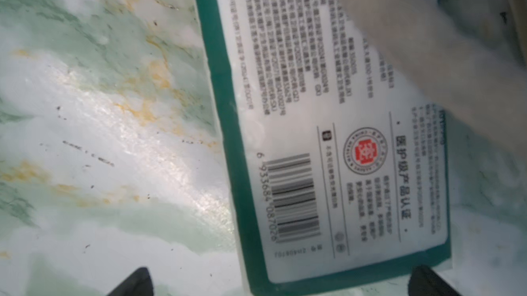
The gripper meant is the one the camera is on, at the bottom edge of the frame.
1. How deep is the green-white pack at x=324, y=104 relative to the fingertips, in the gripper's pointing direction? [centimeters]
Roughly 2.5 cm
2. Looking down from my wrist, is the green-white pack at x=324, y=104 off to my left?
No
